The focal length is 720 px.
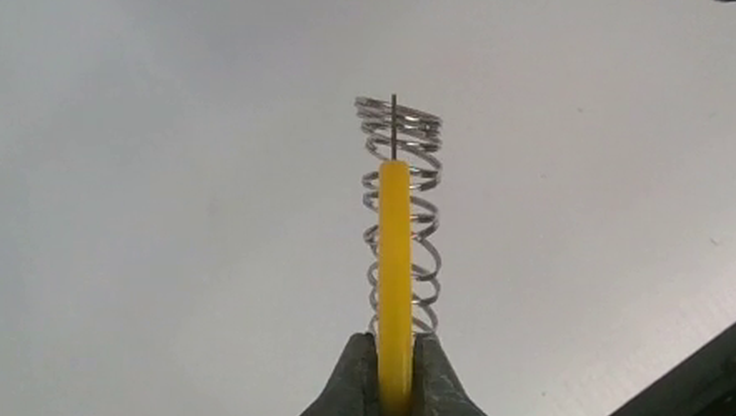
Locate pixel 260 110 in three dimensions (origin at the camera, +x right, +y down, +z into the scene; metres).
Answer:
(-0.058, -0.052, 0.401)

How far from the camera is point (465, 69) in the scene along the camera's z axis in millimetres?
374

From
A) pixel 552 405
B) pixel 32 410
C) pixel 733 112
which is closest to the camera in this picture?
pixel 733 112

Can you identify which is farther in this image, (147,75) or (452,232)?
(147,75)

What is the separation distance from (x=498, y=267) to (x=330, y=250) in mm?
93

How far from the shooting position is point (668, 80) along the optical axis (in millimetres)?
351

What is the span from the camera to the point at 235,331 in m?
0.418

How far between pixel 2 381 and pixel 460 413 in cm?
44.3

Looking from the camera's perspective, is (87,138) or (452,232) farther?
(87,138)

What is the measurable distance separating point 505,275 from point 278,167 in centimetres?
13.7

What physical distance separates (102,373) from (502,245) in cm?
25.5

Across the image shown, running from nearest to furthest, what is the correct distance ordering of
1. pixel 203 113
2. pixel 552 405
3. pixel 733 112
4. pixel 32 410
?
pixel 733 112 → pixel 552 405 → pixel 203 113 → pixel 32 410

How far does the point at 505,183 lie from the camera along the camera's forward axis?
37.4cm

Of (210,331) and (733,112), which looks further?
(210,331)

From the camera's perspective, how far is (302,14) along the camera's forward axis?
15.39 inches

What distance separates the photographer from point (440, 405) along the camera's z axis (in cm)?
10.1

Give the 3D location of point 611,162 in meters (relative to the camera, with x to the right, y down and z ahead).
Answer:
(0.124, -0.023, 0.361)

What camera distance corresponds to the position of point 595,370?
0.372m

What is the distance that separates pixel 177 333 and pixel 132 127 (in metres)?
0.122

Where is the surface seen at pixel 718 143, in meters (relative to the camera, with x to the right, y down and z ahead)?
(0.173, -0.032, 0.348)

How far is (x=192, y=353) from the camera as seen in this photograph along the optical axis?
426 millimetres

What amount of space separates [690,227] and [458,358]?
0.457 ft

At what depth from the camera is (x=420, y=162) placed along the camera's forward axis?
1.256 ft
